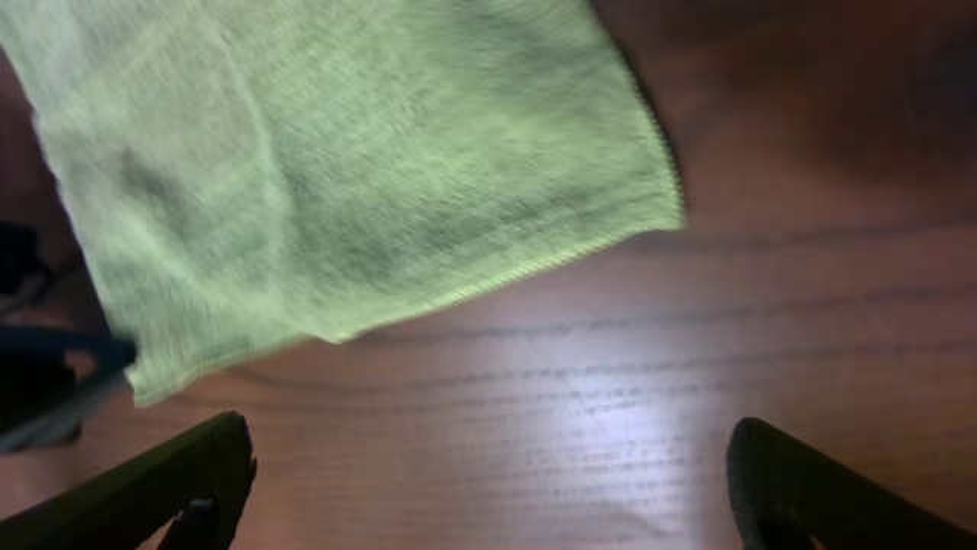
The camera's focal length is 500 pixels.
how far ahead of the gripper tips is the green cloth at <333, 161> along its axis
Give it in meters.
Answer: 0.147 m.
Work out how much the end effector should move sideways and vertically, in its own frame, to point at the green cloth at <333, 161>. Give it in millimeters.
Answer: Left 67 mm / up 25 mm.
